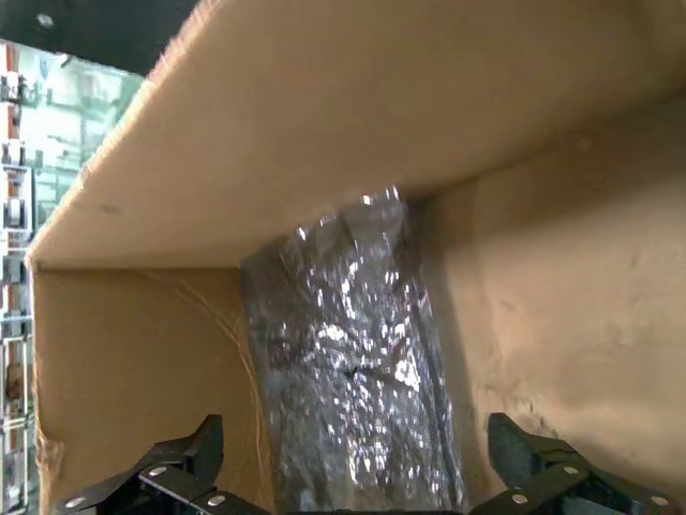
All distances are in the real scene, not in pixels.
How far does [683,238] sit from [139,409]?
299mm

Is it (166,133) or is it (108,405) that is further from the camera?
(108,405)

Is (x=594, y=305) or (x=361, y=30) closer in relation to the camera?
(x=361, y=30)

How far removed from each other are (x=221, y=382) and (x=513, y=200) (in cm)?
24.0

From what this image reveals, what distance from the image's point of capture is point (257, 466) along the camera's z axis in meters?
0.318

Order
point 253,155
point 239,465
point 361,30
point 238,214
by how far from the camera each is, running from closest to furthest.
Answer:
point 361,30, point 253,155, point 238,214, point 239,465

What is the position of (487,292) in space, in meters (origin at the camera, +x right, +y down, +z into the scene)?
(0.073, 0.018, 0.208)

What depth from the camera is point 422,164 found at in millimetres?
185

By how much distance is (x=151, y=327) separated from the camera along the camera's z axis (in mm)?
286

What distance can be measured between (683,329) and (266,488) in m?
0.286

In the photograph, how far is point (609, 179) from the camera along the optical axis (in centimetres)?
16.9

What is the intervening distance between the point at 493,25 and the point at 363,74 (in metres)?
0.034

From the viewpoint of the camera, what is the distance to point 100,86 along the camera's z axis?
3.481m

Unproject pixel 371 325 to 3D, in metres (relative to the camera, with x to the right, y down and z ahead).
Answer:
(0.018, 0.041, 0.244)

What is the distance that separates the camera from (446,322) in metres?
0.224

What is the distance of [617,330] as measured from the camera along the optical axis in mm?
166

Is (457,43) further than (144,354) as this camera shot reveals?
No

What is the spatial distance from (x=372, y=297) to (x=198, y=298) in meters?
0.144

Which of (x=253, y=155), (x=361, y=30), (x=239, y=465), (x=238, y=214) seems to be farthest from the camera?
(x=239, y=465)

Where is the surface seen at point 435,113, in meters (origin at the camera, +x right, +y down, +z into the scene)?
(0.032, -0.048, 0.140)

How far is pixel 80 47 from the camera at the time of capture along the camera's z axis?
394 mm

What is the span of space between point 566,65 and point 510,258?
9.6 cm

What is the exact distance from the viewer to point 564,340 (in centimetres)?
18.1
